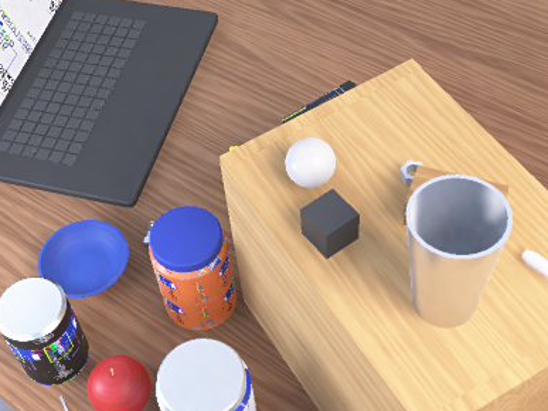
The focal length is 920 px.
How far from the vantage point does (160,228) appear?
92.7 cm

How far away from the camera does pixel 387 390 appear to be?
0.700 meters

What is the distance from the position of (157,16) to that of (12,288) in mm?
519

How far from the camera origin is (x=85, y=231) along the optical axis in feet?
3.529

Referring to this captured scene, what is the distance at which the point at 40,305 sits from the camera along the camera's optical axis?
2.978ft

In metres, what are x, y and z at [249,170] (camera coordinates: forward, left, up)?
(0.822, 0.022, 0.031)

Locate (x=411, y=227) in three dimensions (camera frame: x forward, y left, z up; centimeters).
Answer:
(63.8, -9.3, -1.5)

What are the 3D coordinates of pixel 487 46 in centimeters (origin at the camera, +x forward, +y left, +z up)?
(123.0, -27.8, 20.7)

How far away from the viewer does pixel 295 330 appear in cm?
87.4

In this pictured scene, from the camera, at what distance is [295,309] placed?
835 millimetres

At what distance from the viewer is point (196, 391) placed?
0.813 meters

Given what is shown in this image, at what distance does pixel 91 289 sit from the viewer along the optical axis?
1038 mm

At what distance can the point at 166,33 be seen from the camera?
1.269 m
